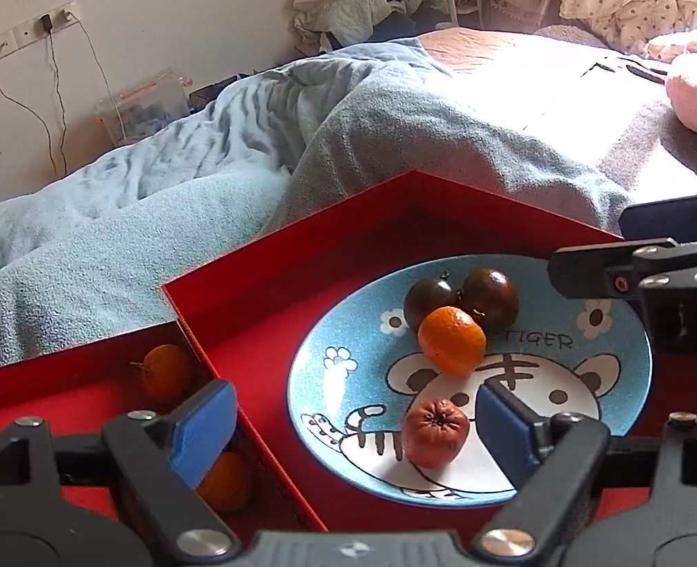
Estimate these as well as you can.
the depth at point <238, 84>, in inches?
46.6 inches

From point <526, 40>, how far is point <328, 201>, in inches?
44.5 inches

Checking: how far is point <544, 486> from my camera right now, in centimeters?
7.7 centimeters

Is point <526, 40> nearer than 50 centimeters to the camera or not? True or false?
false

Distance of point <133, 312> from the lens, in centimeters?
43.9 centimeters

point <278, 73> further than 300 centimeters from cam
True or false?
false

